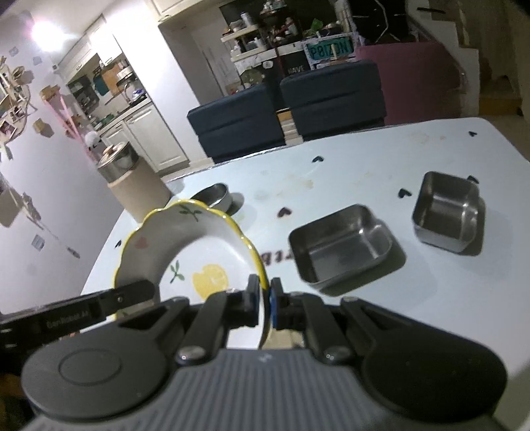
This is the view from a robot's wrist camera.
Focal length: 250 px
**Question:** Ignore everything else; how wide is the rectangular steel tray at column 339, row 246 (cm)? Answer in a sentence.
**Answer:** The breadth of the rectangular steel tray at column 339, row 246 is about 14.7 cm.

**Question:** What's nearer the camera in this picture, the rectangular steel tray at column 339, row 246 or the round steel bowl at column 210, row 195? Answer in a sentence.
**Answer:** Between the rectangular steel tray at column 339, row 246 and the round steel bowl at column 210, row 195, the one that comes first in depth is the rectangular steel tray.

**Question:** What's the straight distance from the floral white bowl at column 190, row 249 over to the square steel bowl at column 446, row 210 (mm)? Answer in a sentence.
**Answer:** The estimated distance from the square steel bowl at column 446, row 210 to the floral white bowl at column 190, row 249 is 418 mm.

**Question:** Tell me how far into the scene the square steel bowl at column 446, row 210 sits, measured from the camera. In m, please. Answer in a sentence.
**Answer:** Looking through the camera, the square steel bowl at column 446, row 210 is about 0.353 m away.

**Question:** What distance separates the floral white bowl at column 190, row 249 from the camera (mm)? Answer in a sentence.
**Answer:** In camera coordinates, the floral white bowl at column 190, row 249 has a depth of 193 mm.

